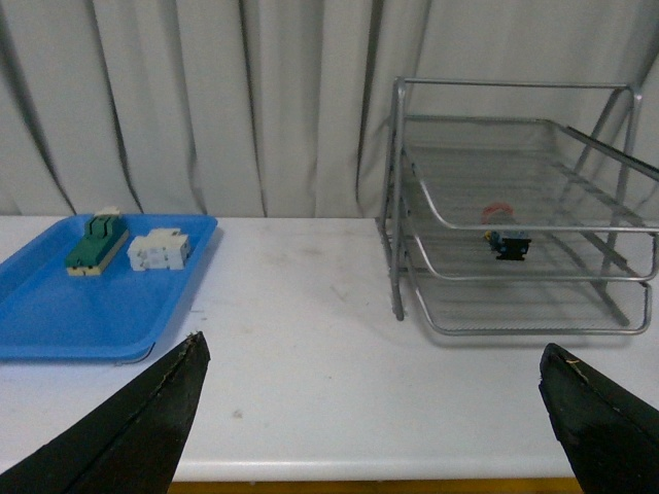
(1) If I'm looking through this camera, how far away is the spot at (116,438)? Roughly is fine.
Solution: ~7 centimetres.
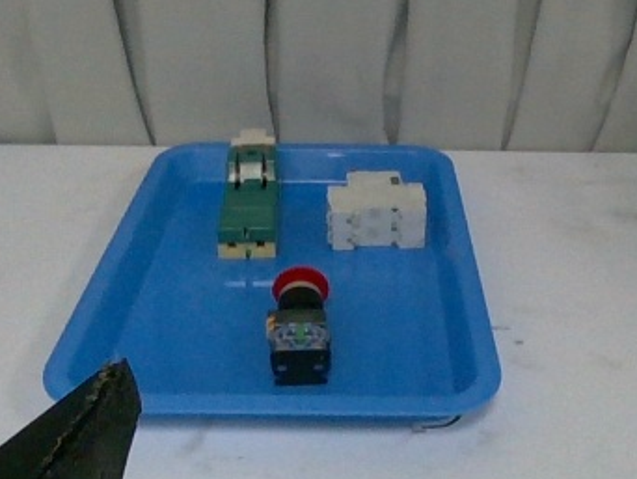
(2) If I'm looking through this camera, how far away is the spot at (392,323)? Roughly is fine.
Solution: ~52 centimetres.
